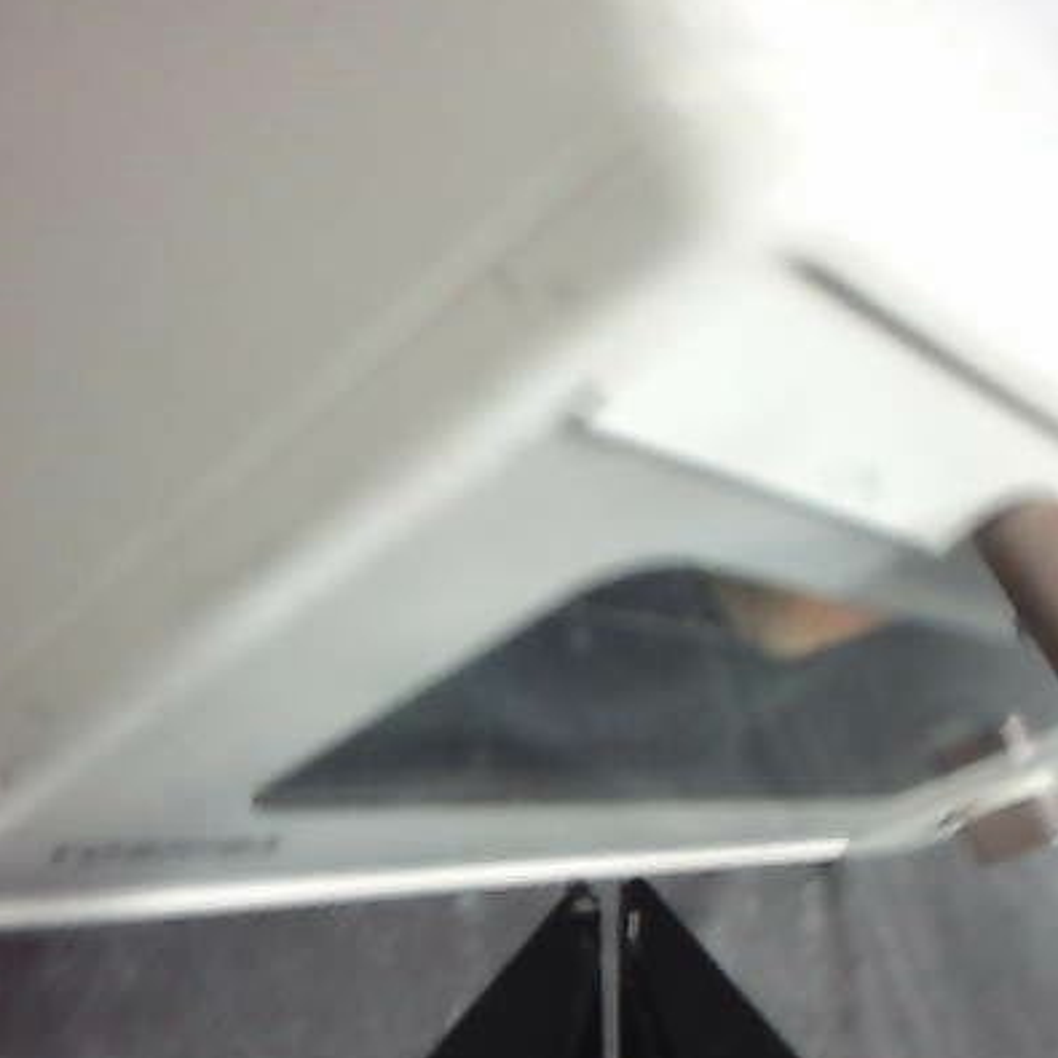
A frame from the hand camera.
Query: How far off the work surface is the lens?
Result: About 23.0 cm
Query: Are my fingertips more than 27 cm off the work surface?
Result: No
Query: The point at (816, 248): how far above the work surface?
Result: About 20.5 cm
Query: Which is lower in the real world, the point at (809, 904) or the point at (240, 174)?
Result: The point at (809, 904)
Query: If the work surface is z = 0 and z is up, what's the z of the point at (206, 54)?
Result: About 16.0 cm
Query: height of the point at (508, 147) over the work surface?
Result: About 19.1 cm
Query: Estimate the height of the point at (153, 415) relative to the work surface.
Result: About 13.7 cm
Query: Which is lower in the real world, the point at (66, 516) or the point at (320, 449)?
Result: The point at (66, 516)
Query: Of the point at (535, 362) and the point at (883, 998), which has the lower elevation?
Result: The point at (883, 998)
